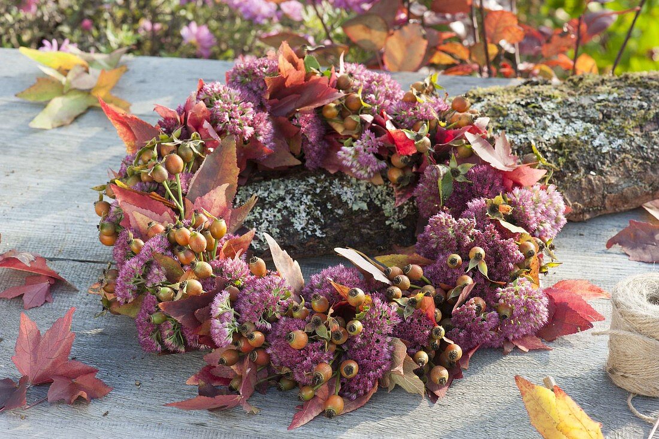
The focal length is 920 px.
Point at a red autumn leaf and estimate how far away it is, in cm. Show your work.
Pixel: (208, 403)
Opposite edges: (165, 406), (242, 399)
Size in pixels = √((242 − 165)² + (406 − 399)²) = 77 px
True size ≈ 4.8 cm
Depth = focal length × true size ÷ size in pixels = 920 × 4.8 ÷ 77 = 57.4 cm
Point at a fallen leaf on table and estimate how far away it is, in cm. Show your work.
Pixel: (72, 84)
Opposite edges: (17, 96), (125, 67)
Size in pixels = √((125 − 17)² + (96 − 67)²) = 112 px
True size ≈ 10.5 cm
Depth = focal length × true size ÷ size in pixels = 920 × 10.5 ÷ 112 = 86.2 cm
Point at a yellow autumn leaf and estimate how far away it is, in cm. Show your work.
Pixel: (54, 59)
Opposite edges: (18, 50), (87, 65)
Size in pixels = √((87 − 18)² + (65 − 50)²) = 71 px
True size ≈ 6.7 cm
Depth = focal length × true size ÷ size in pixels = 920 × 6.7 ÷ 71 = 86.8 cm
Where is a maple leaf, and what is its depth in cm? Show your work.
Pixel: (43, 348)
Opposite edges: (24, 374), (72, 307)
Size in pixels = √((72 − 24)² + (374 − 307)²) = 82 px
True size ≈ 5.2 cm
Depth = focal length × true size ÷ size in pixels = 920 × 5.2 ÷ 82 = 58.3 cm
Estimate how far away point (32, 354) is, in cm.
58.8
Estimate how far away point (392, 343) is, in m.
0.582
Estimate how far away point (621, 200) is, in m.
0.757
